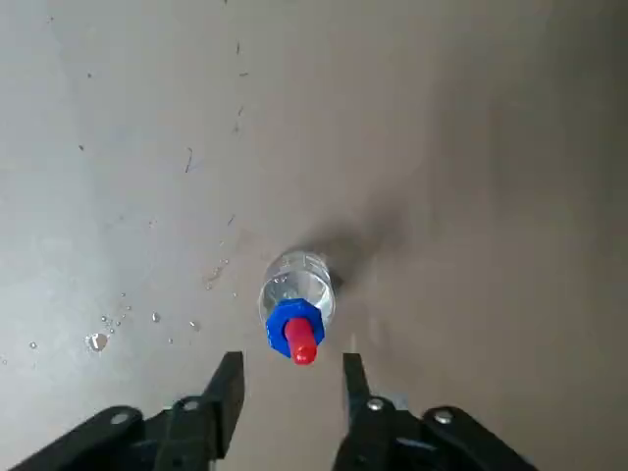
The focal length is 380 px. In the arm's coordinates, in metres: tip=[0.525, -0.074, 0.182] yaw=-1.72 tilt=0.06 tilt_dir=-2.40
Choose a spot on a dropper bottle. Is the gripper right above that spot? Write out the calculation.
Dropper bottle: at (296, 306)
Where the gripper would land: (295, 309)
Gap right in the image ≈ 0.001 m
Gap up in the image ≈ 0.001 m
Image right, in the arm's axes = (cos(yaw), sin(yaw)) = (cos(-1.72), sin(-1.72)) = (-0.149, -0.989)
Image up, in the arm's axes = (-sin(yaw), cos(yaw)) = (0.989, -0.149)
Move = gap right × image right + gap up × image up = 0.001 × (-0.149, -0.989) + 0.001 × (0.989, -0.149) = (0.001, -0.001) m
New position = tip + move = (0.525, -0.074) + (0.001, -0.001) = (0.526, -0.075) m
Length of the move = √(0.001² + (-0.001)²) = 0.001 m
Lined up (within 0.02 m)? 0.001 < 0.02, so yes
